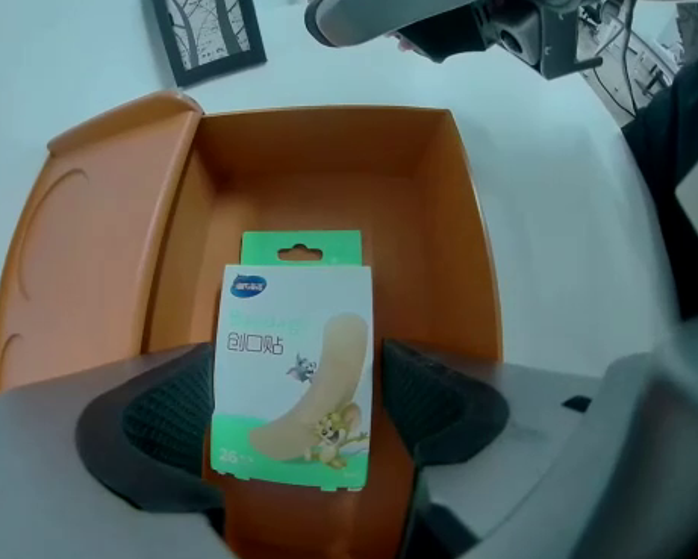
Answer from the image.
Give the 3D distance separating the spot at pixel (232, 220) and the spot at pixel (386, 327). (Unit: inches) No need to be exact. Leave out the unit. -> 4
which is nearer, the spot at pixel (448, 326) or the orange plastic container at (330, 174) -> spot at pixel (448, 326)
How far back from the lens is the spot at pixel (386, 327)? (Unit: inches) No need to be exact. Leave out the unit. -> 5
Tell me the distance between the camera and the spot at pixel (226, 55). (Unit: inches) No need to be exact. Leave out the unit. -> 6
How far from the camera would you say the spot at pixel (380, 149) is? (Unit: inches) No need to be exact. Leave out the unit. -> 5
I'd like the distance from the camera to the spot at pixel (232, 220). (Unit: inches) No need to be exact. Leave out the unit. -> 5
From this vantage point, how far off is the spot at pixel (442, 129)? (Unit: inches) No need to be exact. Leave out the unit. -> 4
